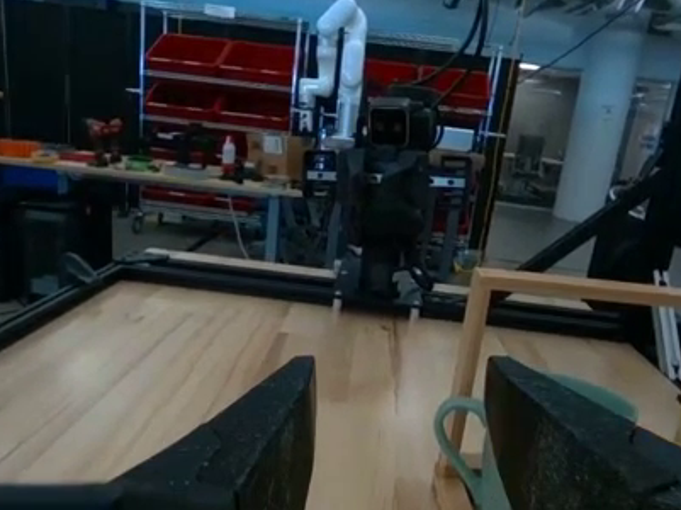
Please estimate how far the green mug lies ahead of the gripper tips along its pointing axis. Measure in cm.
20

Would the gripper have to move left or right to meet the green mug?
right

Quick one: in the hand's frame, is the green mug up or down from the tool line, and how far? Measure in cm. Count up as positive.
-19

